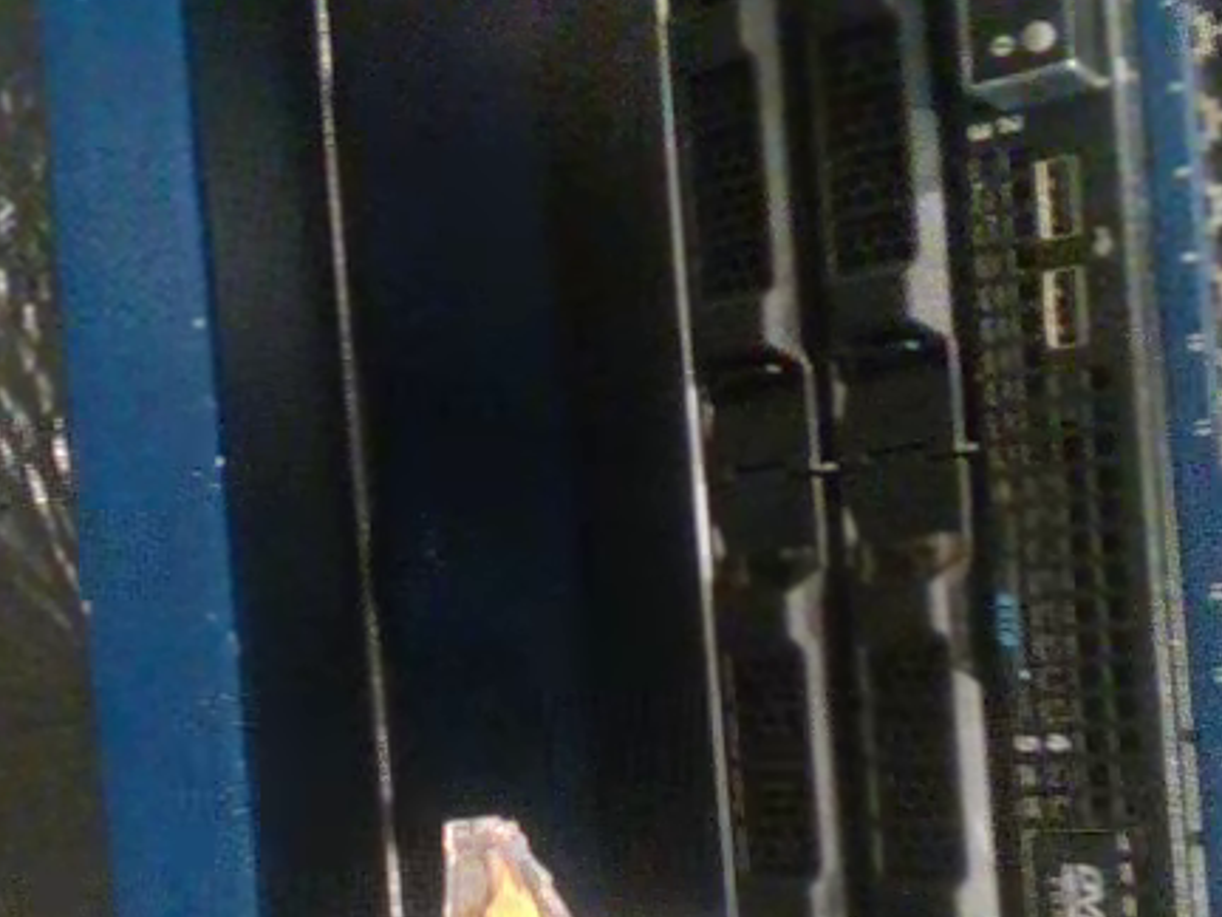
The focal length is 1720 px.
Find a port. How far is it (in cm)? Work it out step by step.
Location: (1056, 176)
Edges: (1056, 157), (1061, 239)
Span in the image = √((1061 - 1056)² + (239 - 157)²) = 82 px
Actual span ≈ 1.4 cm
Distance from the camera = focal length · actual span / span in the image = 1720 · 1.4 / 82 = 29.4 cm
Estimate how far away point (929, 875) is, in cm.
30.9
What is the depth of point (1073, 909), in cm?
29.8
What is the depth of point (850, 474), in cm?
31.8
